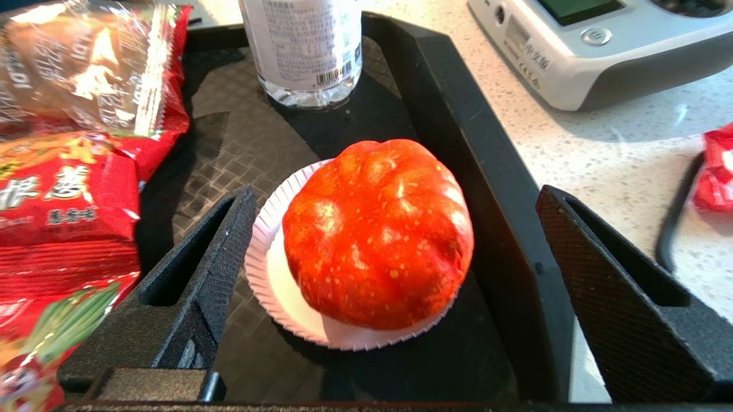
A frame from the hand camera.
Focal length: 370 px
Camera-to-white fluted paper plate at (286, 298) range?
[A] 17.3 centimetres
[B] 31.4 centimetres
[A] 17.3 centimetres
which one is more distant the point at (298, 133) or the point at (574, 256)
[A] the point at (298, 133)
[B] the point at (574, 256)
[A] the point at (298, 133)
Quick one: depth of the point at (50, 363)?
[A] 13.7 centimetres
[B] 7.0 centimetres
[A] 13.7 centimetres
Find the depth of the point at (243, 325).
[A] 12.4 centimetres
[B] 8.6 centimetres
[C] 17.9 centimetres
[C] 17.9 centimetres
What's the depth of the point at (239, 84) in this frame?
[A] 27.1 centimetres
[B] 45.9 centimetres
[A] 27.1 centimetres
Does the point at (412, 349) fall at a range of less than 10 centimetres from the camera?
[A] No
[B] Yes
[A] No
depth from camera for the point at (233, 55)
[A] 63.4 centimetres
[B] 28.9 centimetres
[B] 28.9 centimetres
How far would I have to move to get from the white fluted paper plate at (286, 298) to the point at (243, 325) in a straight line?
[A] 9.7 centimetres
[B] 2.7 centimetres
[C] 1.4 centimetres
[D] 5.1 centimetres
[B] 2.7 centimetres
